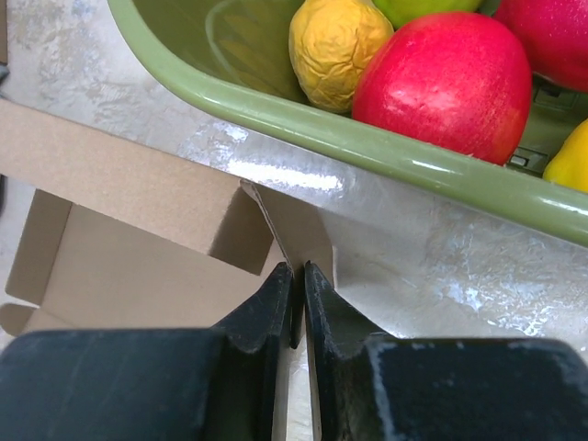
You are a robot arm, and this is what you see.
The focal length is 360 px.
<question>Estimate the distance that separates pixel [339, 285] and pixel [2, 152].
A. 59.5 cm B. 34.1 cm C. 103.8 cm D. 19.6 cm</question>
<answer>D</answer>
<question>Which one is more in the foreground, pixel [205, 156] or pixel [339, 285]?
A. pixel [339, 285] B. pixel [205, 156]</question>
<answer>A</answer>
<question>Could you estimate how far pixel [18, 421] is from the camera?
A. 7.8 cm B. 2.9 cm C. 4.8 cm</question>
<answer>B</answer>
<question>What is the distance between the camera and pixel [13, 268]?
A. 63.7 cm B. 127.3 cm C. 31.9 cm D. 254.2 cm</question>
<answer>C</answer>
<question>From the camera's point of view, is pixel [244, 321] more than 3.5 cm away?
A. No B. Yes</question>
<answer>B</answer>
